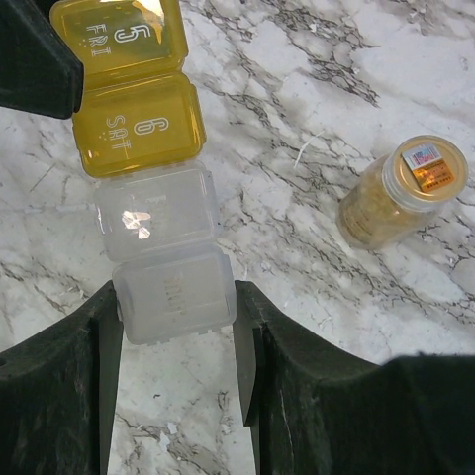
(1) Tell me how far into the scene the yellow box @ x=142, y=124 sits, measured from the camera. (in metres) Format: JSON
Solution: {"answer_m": 0.125}
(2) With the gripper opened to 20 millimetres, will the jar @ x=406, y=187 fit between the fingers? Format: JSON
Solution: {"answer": false}
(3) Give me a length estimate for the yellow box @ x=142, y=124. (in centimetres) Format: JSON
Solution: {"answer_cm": 4.1}
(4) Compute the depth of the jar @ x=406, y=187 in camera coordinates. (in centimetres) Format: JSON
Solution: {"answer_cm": 20.4}
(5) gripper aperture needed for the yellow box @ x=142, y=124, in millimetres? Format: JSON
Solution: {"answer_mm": 28}
